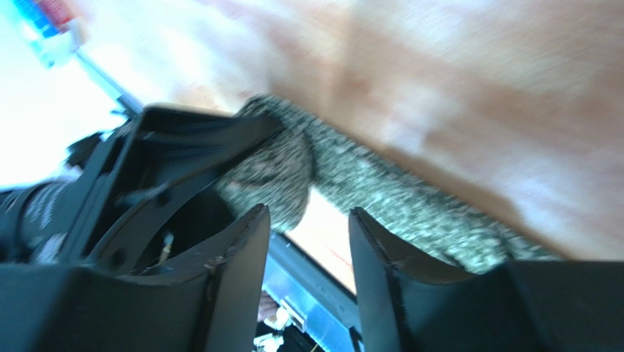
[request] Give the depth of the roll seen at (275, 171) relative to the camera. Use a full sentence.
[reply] The distance from the camera to the roll seen at (275, 171) is 0.178 metres.
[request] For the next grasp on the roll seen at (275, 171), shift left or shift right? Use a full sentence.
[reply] With the gripper as reference, the roll seen at (275, 171) sits to the left.
